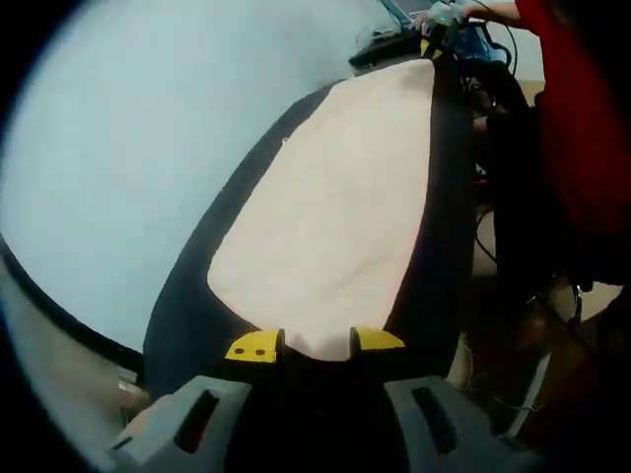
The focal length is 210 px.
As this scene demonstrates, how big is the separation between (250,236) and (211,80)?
2.246ft

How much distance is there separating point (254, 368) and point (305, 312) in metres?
0.102

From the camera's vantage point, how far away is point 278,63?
704 mm

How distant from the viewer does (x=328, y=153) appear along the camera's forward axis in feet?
1.009

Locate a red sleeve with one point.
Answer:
(572, 118)

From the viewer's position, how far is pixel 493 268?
28.4 cm

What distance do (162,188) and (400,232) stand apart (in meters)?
0.665

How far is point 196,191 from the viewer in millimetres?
587

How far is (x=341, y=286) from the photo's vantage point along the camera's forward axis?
165 millimetres

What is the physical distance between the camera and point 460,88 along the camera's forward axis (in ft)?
0.731

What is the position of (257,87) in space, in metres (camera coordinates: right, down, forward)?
(-0.258, -0.620, 0.668)

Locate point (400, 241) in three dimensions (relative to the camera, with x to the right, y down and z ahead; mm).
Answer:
(63, 3, 154)

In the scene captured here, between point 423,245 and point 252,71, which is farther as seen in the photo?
point 252,71

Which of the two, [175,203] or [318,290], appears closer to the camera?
[318,290]

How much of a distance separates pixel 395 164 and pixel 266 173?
0.290m

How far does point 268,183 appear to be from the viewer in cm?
37.6

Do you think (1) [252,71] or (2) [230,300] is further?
(1) [252,71]

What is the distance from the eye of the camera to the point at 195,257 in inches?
16.99
